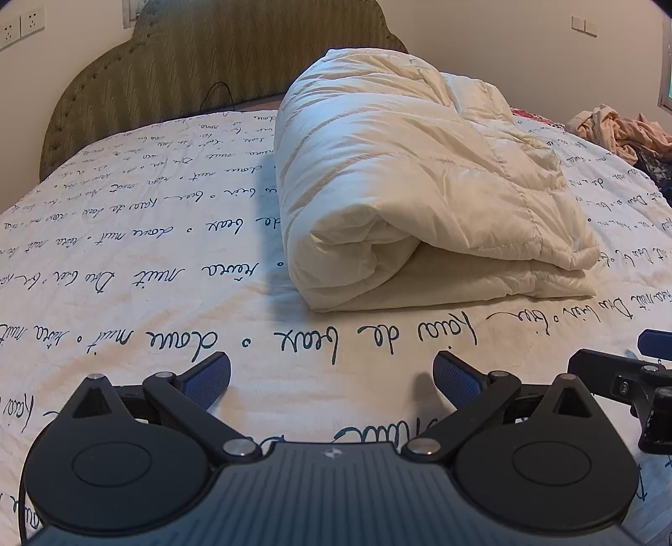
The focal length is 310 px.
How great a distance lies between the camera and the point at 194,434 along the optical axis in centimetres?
6.2

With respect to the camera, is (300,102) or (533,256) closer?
(533,256)

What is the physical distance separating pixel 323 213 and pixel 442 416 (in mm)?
115

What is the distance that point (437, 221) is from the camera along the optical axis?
0.150 meters

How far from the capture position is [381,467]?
0.054m

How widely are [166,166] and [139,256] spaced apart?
0.763 feet

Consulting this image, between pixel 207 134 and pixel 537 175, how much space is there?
530 millimetres

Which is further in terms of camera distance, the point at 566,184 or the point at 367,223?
the point at 566,184

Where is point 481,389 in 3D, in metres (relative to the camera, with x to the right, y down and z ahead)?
(0.051, 0.037, 0.094)

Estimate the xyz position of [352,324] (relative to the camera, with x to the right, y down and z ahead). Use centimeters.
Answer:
(1.3, 2.6, 18.6)

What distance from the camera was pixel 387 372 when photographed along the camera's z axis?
0.529 ft

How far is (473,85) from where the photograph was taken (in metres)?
0.279

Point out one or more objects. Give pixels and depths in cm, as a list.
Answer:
- bed [125,261]: 23.2 cm

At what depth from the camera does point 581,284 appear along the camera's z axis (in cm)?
19.2

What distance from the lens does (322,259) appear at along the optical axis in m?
0.155

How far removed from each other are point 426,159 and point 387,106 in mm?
67

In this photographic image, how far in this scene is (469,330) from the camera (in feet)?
0.591

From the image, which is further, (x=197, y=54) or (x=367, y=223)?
(x=197, y=54)
